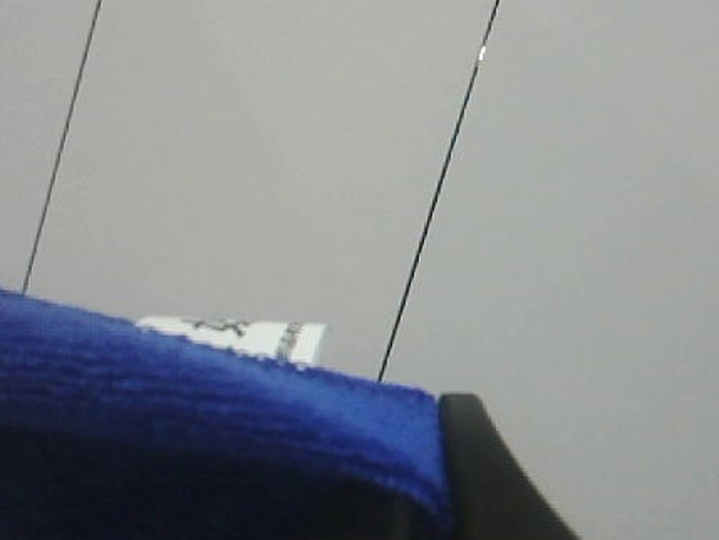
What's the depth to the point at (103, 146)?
54.1cm
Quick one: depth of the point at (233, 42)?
51.5cm
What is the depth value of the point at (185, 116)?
52.7cm
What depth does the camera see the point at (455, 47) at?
48.7cm
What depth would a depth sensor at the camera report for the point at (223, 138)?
52.4cm
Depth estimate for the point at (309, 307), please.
52.9cm
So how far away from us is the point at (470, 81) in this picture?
48.8cm
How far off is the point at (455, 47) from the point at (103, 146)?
22.9cm
